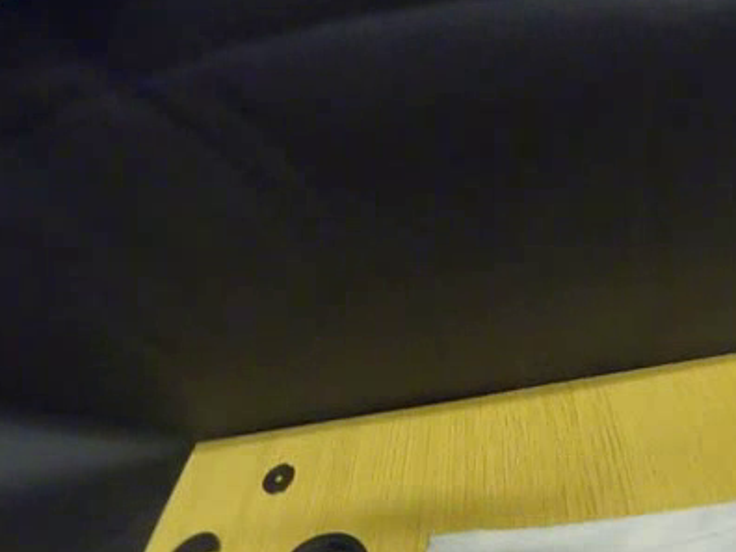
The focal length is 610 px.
Which is the more faraway one, the yellow wooden table @ x=658, y=439 or the spot at x=621, y=517?

The yellow wooden table @ x=658, y=439

Depth comparison between the spot at x=58, y=426 and the spot at x=510, y=322: which is farther?

The spot at x=58, y=426

Okay, the spot at x=467, y=515 versus the spot at x=614, y=538: which one's closer to the camera?

The spot at x=614, y=538

Can you estimate how far the yellow wooden table @ x=658, y=439 is from the spot at x=467, y=515? Roughly is fine.

5 in

